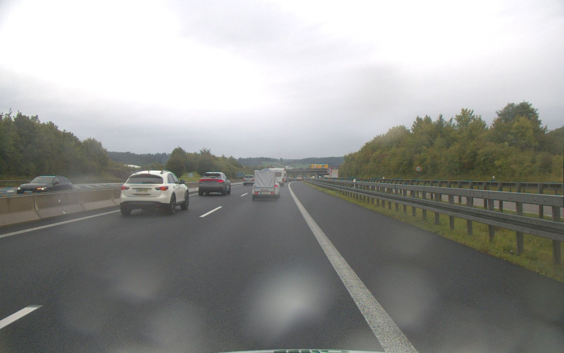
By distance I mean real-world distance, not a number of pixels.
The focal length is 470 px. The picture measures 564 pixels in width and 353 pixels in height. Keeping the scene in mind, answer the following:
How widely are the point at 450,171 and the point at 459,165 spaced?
3.16 metres

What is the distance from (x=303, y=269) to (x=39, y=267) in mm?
4337

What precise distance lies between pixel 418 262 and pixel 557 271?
7.12 feet

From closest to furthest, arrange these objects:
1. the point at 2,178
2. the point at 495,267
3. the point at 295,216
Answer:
the point at 495,267 → the point at 295,216 → the point at 2,178

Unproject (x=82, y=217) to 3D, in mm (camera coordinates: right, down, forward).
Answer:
(-7097, 1460, 16446)

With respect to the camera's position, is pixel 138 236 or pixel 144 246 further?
pixel 138 236

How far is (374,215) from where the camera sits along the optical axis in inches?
735

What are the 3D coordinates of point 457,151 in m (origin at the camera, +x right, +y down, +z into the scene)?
(21.65, -2.61, 60.07)

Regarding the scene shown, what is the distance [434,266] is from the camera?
8028 mm

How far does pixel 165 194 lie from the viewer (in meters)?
17.2

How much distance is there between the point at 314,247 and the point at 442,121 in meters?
74.9

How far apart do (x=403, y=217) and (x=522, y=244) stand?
5.33m

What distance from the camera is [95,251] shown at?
933 cm

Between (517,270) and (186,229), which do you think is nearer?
(517,270)

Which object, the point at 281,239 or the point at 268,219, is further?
the point at 268,219

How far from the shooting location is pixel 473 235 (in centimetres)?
1237

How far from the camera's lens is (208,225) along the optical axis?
14.5m

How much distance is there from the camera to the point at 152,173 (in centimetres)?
1748

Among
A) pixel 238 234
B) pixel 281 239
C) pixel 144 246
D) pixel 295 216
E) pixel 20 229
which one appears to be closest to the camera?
pixel 144 246

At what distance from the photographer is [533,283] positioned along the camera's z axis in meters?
6.91

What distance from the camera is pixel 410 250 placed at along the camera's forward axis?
9.79 meters

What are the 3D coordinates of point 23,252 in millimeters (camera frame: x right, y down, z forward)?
(-5130, 1462, 9238)

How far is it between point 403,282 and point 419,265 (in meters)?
1.49
